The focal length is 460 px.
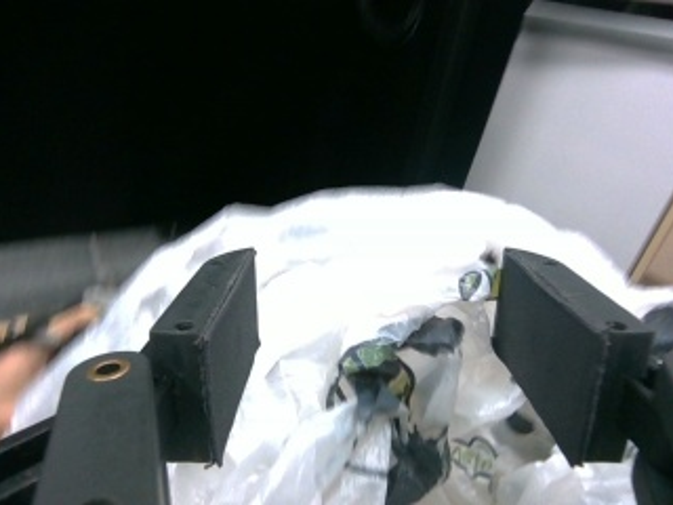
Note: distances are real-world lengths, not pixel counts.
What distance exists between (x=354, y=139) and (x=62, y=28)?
94.8 centimetres

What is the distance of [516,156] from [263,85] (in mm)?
953

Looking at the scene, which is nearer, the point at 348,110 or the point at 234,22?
the point at 234,22

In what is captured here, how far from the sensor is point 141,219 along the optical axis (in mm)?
1483

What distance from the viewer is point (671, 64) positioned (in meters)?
1.233

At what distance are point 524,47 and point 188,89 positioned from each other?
115.3cm

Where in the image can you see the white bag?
[337, 238]

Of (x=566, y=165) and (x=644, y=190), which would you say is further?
(x=566, y=165)

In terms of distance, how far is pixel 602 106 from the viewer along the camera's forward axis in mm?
1403

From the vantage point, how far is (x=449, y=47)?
144.2cm

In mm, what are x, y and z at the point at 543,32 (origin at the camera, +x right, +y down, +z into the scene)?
(699, -742, 1526)

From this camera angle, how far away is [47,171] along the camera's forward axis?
125.7 centimetres

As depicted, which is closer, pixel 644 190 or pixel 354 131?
pixel 644 190

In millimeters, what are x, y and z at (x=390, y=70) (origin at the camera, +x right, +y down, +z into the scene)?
(188, -638, 1597)

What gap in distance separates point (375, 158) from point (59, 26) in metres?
1.080

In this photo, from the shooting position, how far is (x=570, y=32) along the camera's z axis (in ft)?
4.742

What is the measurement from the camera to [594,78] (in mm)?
1411

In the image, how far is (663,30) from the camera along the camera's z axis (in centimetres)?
122.2
